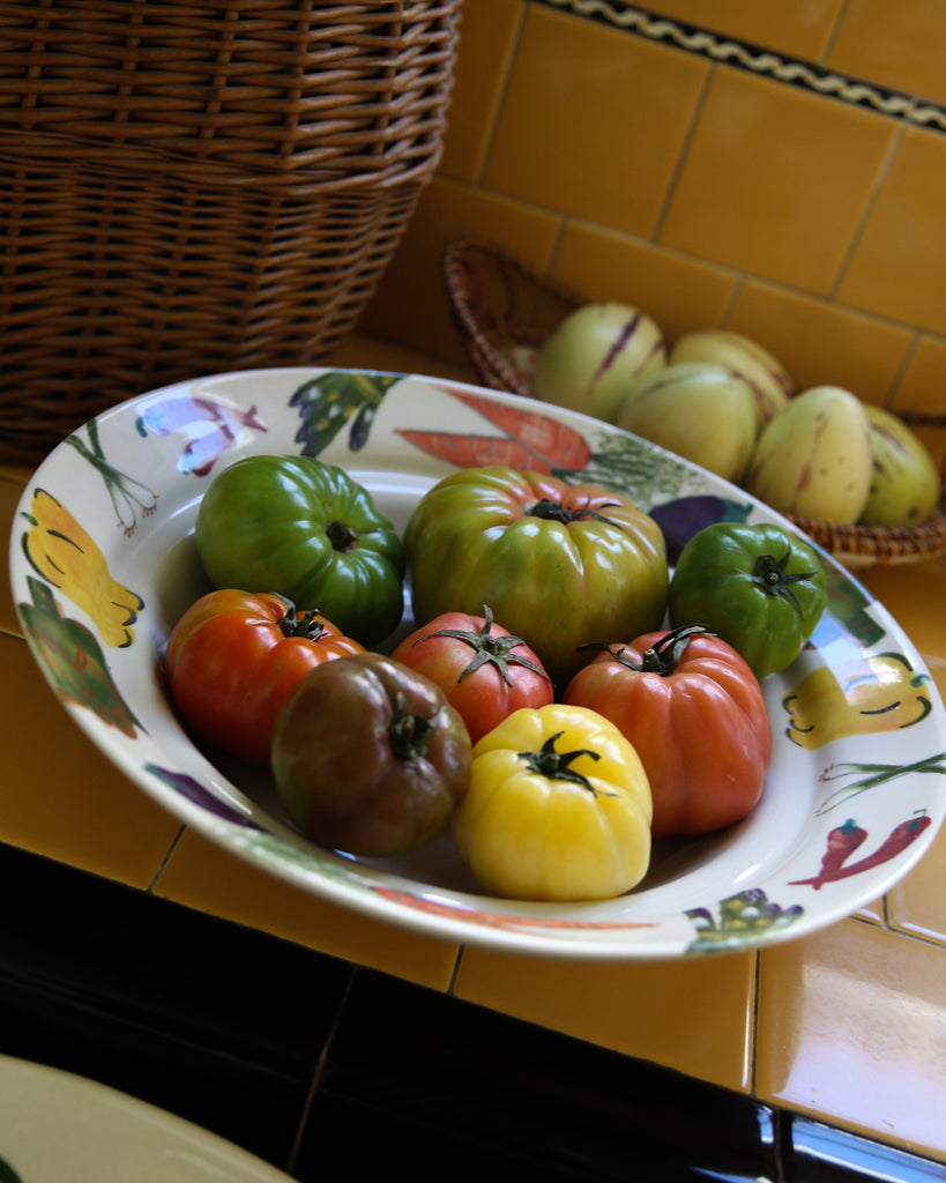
Depth of the heirloom tomato at pixel <537, 560> minus depth of the yellow tomato at pixel <555, 806> (centimeters)? Digits only.
9.4
What distance is the green tomato calyx at pixel <656, 652> from the camera at (centimeters)? Digits only.
59.4
Camera distance of the glazed ceramic tile at pixel <298, 915> (centimeters)? Digits only.
55.2
Tell me how far into the scene the red tomato at pixel <686, 724> sits, measured from the camera. (in centimeters) Digits only.
56.7
Estimate how far from the lens pixel <14, 682> is. (in centimeters) Digits only.
60.1
